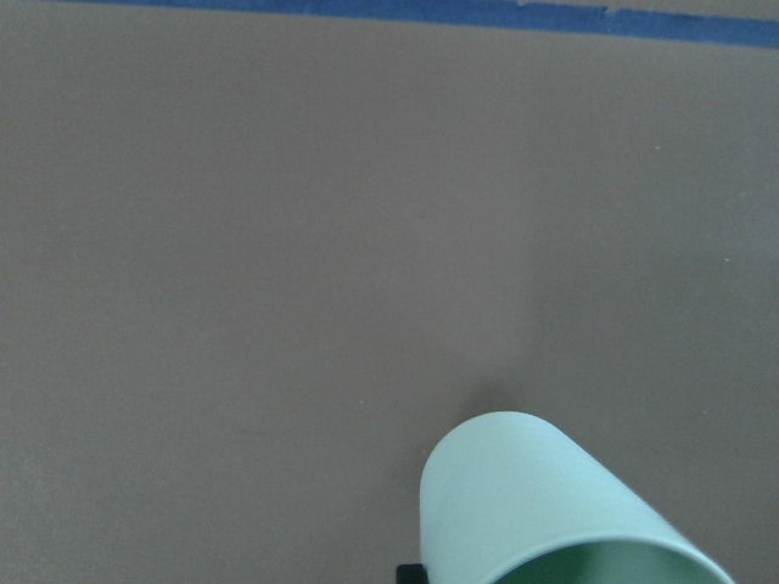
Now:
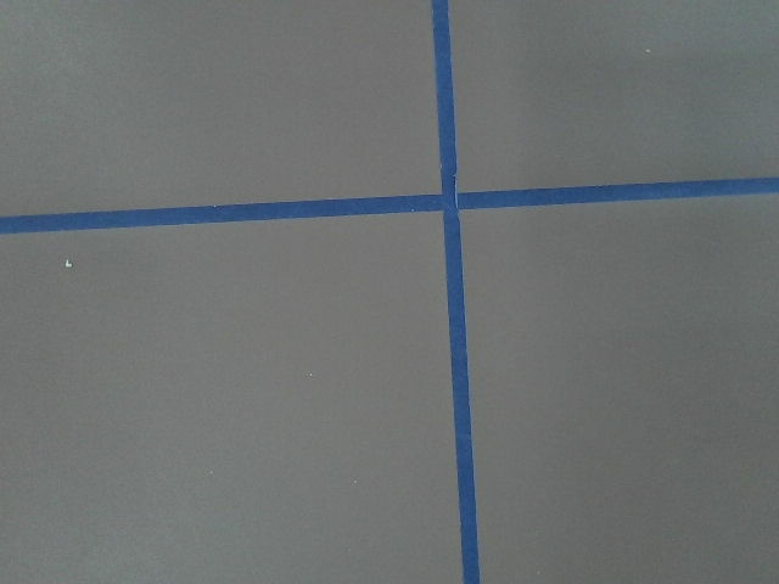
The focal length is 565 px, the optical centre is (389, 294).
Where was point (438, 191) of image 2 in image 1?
out of view
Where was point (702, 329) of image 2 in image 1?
[276, 248]
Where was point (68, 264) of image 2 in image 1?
out of view
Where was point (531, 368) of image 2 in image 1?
out of view
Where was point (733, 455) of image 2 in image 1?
[316, 459]
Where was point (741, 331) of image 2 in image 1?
[343, 258]
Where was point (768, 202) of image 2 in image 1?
[404, 44]
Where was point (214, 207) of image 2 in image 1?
out of view
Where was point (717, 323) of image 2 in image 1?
[302, 240]
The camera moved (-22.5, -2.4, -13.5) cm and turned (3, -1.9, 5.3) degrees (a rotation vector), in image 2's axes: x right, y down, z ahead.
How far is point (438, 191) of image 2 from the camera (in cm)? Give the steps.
Same point in image 1: out of view, so can't triangulate
Estimated depth ≈ 33.4 cm
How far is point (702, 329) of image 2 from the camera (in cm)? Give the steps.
Same point in image 1: (276, 248)
Lens distortion: small
Corrected for the turn = (276, 248) rotated by (-3, 1.9, -5.3) degrees = (293, 288)
Parallax in x = 293 - 702 = -409 px
Pixels from centre = 293 - 389 = -96 px
Depth = (focal length · move right - pixels from centre · move ahead) / parallax = (565 · (-22.5) - (-96) · (-13.5)) / (-409) = (-12712.5 - 1296) / (-409) = -14008.5 / (-409) = 34.3 cm
